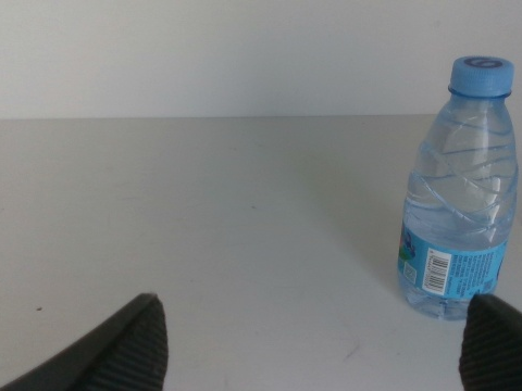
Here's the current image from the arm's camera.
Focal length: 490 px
The depth of the bottle is 27.0 cm.
The maximum extent of the bottle is roughly 16.3 cm.
The blue cap seen at (481,74) and the bottle seen at (463,175) sit about 5.5 cm from each other.
